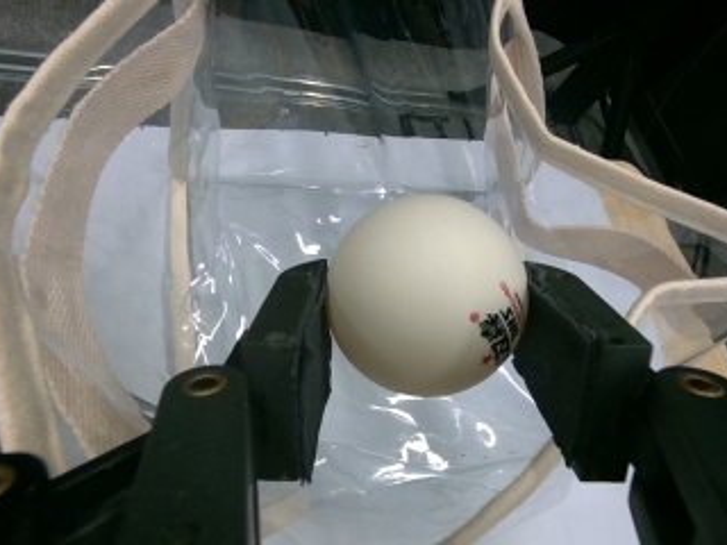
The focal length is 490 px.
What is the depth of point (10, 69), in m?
1.06
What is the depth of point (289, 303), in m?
0.08
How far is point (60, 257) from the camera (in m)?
0.15
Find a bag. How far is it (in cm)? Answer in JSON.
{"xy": [173, 207], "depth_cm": 30.5}
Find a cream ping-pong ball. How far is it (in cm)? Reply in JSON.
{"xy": [425, 275], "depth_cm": 7.9}
